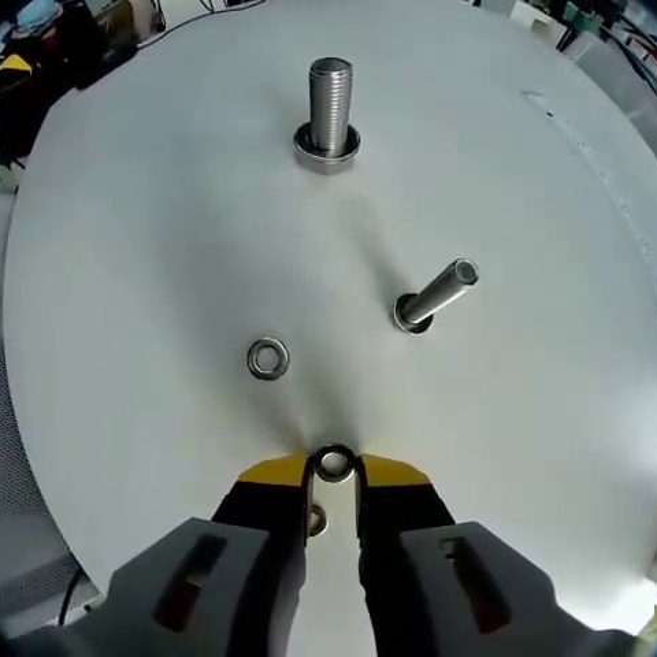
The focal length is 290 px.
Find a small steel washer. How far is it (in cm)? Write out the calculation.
Position in the image: (266, 342)
Opposite edges: (247, 358), (289, 358)
Size in pixels = 289 - 247 = 42 px
Real size ~ 2.0 cm
Distance = focal length * real size / size in pixels = 290 * 2.0 / 42 = 13.8 cm
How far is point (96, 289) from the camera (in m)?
0.140
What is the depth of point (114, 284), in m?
0.141
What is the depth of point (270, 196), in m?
0.148
